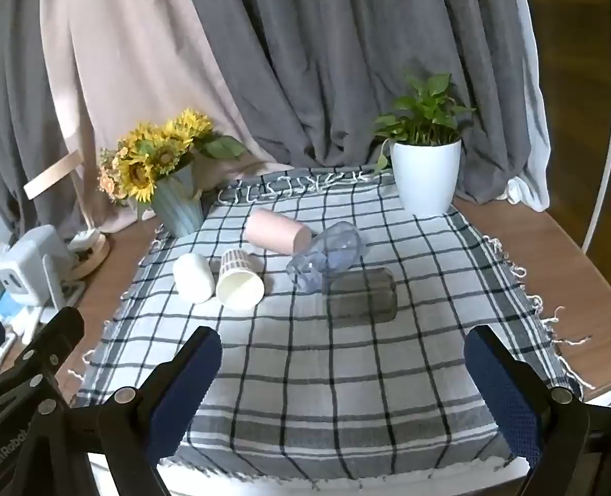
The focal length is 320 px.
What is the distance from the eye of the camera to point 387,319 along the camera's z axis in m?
0.410

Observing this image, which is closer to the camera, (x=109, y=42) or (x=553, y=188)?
(x=553, y=188)

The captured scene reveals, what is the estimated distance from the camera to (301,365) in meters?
0.380

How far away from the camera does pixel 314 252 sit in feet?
1.527

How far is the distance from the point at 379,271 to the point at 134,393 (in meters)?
0.451

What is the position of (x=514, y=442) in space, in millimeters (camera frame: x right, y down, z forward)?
(56, 55, 61)

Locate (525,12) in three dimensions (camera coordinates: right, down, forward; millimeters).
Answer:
(405, -456, 364)

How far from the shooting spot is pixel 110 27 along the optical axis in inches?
19.93

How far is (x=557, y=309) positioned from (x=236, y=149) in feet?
2.267

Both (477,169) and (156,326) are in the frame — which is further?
(477,169)

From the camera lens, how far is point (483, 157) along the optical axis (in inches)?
21.78

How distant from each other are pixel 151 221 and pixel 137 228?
0.049 m

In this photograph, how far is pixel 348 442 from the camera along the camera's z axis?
286 mm

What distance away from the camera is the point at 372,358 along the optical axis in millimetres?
365

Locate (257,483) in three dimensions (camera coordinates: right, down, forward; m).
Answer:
(-0.068, 0.289, 0.307)

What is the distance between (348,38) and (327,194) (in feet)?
1.176

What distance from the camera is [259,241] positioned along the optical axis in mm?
569

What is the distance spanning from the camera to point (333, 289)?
479mm

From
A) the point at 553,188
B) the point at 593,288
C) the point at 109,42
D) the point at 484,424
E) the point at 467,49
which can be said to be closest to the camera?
the point at 484,424

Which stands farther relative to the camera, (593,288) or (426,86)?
(426,86)

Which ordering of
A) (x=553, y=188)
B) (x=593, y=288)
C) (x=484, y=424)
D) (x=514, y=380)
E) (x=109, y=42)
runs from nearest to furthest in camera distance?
1. (x=514, y=380)
2. (x=484, y=424)
3. (x=593, y=288)
4. (x=553, y=188)
5. (x=109, y=42)

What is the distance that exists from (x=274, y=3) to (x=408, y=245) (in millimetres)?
550

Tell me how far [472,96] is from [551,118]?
173 millimetres
